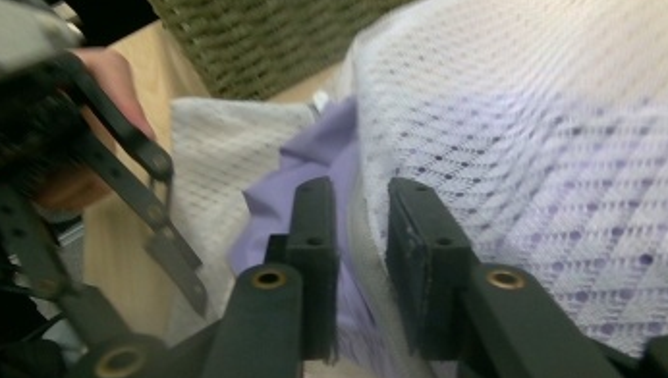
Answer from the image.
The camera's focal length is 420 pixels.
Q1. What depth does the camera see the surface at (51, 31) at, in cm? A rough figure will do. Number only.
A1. 12

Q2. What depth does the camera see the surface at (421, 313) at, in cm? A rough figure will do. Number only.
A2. 8

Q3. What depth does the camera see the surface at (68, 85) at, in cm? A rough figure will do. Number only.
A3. 17

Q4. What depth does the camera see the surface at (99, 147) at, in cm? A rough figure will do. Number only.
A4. 18

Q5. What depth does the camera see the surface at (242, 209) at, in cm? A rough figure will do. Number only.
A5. 23

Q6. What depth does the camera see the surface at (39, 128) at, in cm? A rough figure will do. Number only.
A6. 16

